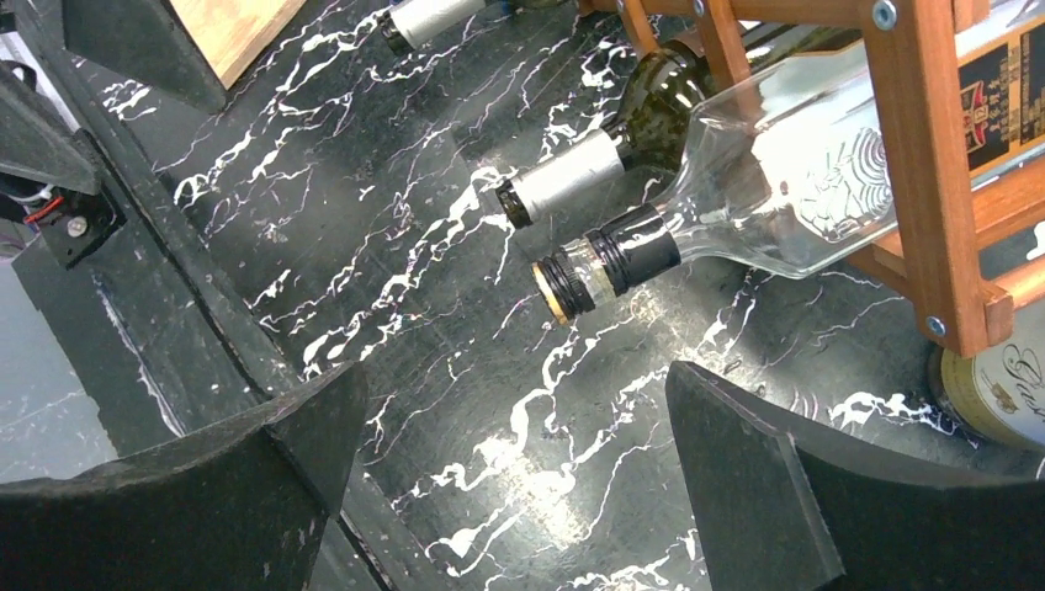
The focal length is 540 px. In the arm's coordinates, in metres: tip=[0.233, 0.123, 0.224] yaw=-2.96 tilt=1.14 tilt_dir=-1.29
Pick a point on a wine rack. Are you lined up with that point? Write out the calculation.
Wine rack: pixel (951, 221)
Going straight down, the gripper lands at: (587, 408)
Gap right in the image ~ 0.123 m
Gap up in the image ~ 0.039 m
Image right, in the arm's axes = (cos(yaw), sin(yaw)) = (cos(-2.96), sin(-2.96)) = (-0.984, -0.181)
Image up, in the arm's axes = (-sin(yaw), cos(yaw)) = (0.181, -0.984)
Move = gap right * image right + gap up * image up = 0.123 * (-0.984, -0.181) + 0.039 * (0.181, -0.984) = (-0.114, -0.061) m
Target = tip + move = (0.233, 0.123) + (-0.114, -0.061) = (0.119, 0.062) m
Distance to move = sqrt((-0.114)**2 + (-0.061)**2) = 0.129 m
Lined up (within 0.02 m)? 0.129 >= 0.02, so no
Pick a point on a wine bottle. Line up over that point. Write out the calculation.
Wine bottle: pixel (404, 27)
Going straight down, the gripper lands at: (587, 408)
Gap right in the image ~ -0.097 m
Gap up in the image ~ 0.233 m
Image right, in the arm's axes = (cos(yaw), sin(yaw)) = (cos(-2.96), sin(-2.96)) = (-0.984, -0.181)
Image up, in the arm's axes = (-sin(yaw), cos(yaw)) = (0.181, -0.984)
Move = gap right * image right + gap up * image up = -0.097 * (-0.984, -0.181) + 0.233 * (0.181, -0.984) = (0.138, -0.212) m
Target = tip + move = (0.233, 0.123) + (0.138, -0.212) = (0.371, -0.089) m
Distance to move = sqrt(0.138**2 + (-0.212)**2) = 0.253 m
Lined up before moving (within 0.02 m)? 0.253 >= 0.02, so no
